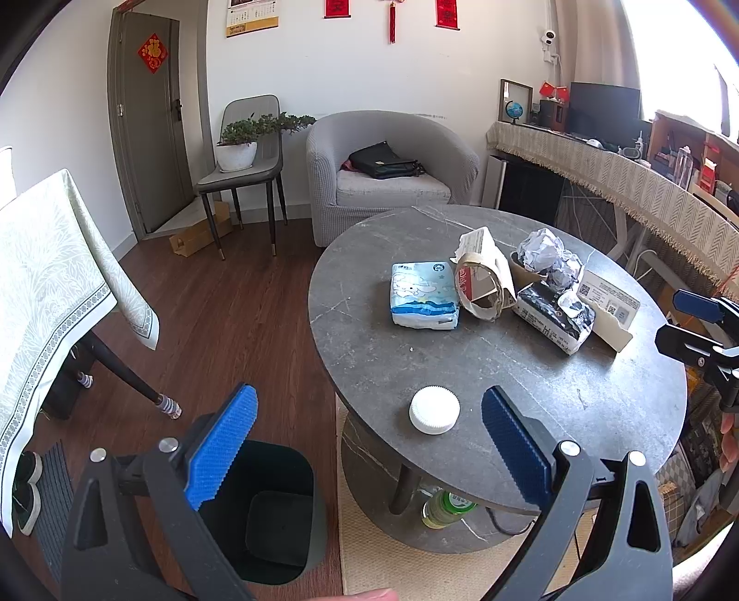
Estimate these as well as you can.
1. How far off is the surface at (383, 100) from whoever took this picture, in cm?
130.2cm
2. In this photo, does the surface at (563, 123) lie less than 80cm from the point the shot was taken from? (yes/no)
no
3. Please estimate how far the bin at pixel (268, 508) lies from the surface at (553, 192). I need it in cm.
200.7cm
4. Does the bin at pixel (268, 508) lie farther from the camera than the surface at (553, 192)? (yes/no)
no
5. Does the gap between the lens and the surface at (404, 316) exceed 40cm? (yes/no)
no
